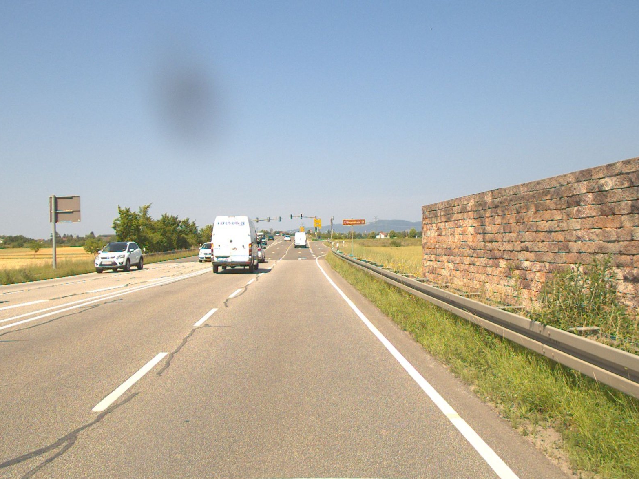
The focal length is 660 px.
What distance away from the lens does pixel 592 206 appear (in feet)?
29.0

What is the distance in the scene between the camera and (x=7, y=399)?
6.43 meters

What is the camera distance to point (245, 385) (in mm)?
7061

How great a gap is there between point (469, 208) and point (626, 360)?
31.2ft

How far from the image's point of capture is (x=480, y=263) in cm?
1343

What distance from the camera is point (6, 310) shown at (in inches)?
572

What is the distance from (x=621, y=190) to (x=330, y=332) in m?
5.03

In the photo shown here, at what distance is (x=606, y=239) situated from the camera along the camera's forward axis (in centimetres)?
851

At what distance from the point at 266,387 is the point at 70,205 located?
4436 cm

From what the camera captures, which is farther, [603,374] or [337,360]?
[337,360]

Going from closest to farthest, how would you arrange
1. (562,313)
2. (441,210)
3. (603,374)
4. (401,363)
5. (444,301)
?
(603,374) < (562,313) < (401,363) < (444,301) < (441,210)

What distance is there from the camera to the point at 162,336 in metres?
10.6

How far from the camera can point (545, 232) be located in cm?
1030

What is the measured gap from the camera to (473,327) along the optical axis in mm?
8361

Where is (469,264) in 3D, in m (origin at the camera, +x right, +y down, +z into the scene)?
(3.20, 0.50, 14.14)

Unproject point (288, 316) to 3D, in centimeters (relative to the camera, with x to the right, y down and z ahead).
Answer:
(-62, 150, 1336)

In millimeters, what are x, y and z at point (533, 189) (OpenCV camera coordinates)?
(3446, -772, 10657)

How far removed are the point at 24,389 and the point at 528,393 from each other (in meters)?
5.08

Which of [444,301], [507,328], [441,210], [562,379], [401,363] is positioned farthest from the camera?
[441,210]

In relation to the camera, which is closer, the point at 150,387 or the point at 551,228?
the point at 150,387

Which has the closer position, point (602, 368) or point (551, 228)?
point (602, 368)

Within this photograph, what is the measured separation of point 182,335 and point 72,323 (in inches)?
112

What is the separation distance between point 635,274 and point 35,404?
6.74 meters
